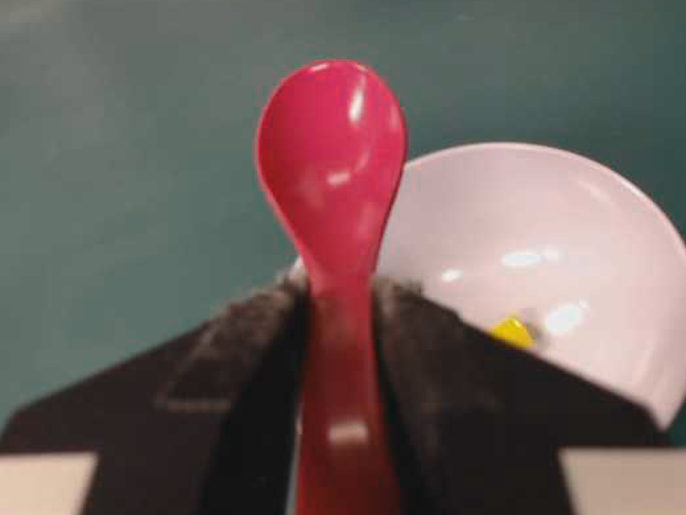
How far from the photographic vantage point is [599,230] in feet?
1.07

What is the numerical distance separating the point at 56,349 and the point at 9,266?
6.8cm

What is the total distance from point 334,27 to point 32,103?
0.632 ft

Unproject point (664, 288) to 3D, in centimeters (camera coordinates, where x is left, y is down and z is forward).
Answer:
(-11.2, 1.1, 29.7)

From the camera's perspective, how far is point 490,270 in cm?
35.5

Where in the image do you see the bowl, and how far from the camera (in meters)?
(582, 221), 0.331 meters

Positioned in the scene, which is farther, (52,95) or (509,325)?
(52,95)

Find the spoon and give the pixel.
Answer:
[333,163]

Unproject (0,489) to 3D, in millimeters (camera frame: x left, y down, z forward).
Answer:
(31, 21, 78)

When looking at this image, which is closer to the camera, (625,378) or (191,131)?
(625,378)

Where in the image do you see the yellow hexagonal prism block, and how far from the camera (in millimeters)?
[512, 329], 328 millimeters

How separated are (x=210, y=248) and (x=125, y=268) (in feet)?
0.15

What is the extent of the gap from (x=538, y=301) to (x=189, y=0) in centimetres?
31.6

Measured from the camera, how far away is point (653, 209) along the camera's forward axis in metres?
0.30

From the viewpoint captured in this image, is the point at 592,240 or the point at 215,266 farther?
the point at 215,266

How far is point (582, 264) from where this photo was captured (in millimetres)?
336

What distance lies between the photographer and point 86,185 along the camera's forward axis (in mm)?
473

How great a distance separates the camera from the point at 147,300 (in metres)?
0.42

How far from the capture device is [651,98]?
40.1 cm

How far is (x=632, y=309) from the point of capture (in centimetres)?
31.4
